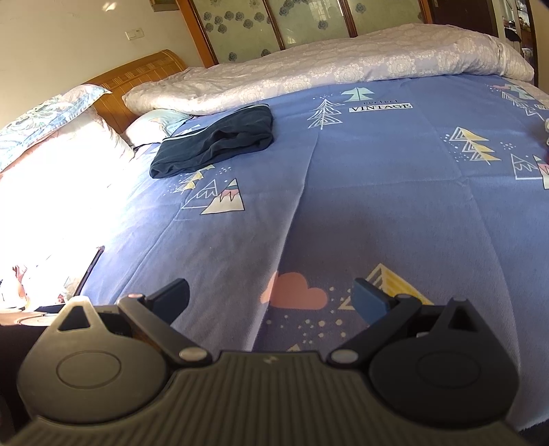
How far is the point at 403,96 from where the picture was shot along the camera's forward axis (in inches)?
22.15

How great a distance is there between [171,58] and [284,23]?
960 mm

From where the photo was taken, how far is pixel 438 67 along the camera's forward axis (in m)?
0.583

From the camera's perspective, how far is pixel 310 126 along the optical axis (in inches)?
22.49

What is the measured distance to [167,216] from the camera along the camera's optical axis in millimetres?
463

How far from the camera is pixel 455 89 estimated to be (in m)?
0.512

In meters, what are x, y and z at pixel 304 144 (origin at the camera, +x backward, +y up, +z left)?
(-0.504, 0.158, -0.065)

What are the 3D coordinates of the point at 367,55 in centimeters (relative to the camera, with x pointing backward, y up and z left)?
(-74.1, 60.7, -34.2)

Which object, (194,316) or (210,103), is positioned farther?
(210,103)

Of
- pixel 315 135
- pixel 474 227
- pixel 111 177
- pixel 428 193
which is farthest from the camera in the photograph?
pixel 111 177

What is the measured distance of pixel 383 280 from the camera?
225mm

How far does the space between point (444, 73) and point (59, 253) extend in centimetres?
128.3

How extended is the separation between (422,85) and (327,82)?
0.323 metres

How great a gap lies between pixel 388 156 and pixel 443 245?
0.207 meters

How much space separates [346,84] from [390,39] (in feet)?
1.724

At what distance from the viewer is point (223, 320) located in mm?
246

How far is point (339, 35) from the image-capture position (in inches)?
63.58

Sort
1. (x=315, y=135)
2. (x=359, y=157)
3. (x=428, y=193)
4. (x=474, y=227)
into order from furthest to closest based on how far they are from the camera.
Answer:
(x=315, y=135)
(x=359, y=157)
(x=428, y=193)
(x=474, y=227)

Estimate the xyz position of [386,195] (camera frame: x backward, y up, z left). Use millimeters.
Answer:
(-317, 36, -151)

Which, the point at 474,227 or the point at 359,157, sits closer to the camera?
the point at 474,227

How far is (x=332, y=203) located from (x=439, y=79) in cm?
66.1

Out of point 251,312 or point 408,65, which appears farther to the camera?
point 408,65

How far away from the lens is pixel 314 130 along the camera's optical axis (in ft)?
1.784
